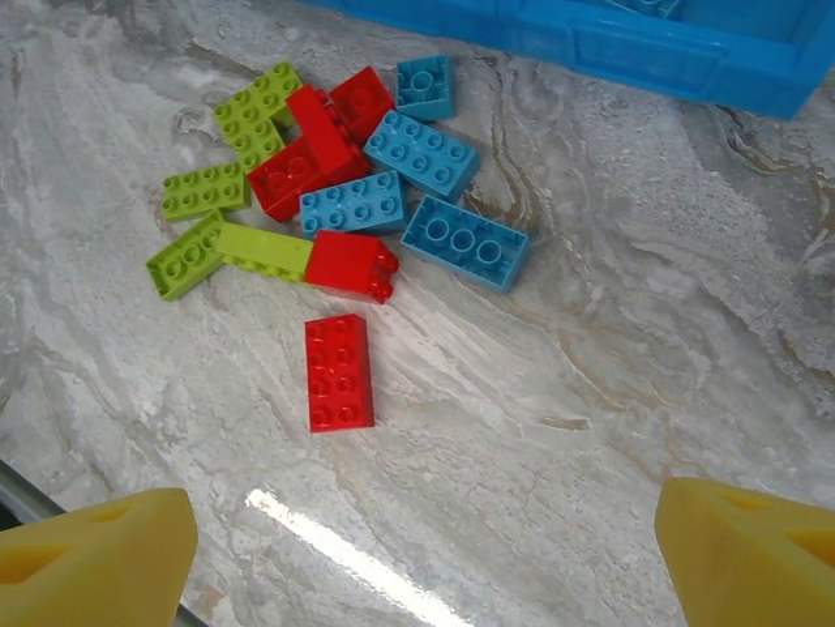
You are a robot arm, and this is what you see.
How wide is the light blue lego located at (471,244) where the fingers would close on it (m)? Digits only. 0.035
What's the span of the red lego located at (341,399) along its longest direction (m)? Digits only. 0.063
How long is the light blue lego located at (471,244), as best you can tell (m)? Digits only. 0.066
